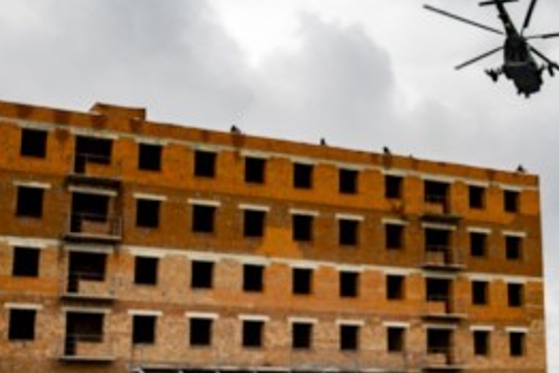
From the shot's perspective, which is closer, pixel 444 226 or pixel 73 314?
pixel 73 314

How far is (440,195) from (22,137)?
1745cm

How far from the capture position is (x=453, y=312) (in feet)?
129

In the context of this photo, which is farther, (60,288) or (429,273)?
(429,273)

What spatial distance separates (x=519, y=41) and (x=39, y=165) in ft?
73.6

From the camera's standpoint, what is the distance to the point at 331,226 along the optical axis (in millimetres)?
37822

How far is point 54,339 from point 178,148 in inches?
328

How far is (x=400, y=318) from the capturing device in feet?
125

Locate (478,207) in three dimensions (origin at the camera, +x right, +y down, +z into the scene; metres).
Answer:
(8.66, 0.94, 41.10)

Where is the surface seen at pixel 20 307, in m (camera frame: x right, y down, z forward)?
(-8.63, 4.07, 32.36)

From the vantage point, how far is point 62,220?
110ft

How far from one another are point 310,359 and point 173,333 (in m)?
5.46

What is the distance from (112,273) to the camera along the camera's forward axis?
33.8m

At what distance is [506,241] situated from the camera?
4143cm

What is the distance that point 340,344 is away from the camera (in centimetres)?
3714

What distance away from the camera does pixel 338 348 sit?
36829 mm

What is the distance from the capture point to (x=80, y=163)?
34541 mm

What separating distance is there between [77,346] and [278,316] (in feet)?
24.8

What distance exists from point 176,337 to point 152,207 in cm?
481

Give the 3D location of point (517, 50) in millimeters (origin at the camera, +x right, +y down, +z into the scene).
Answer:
(3734, -2140, 14874)
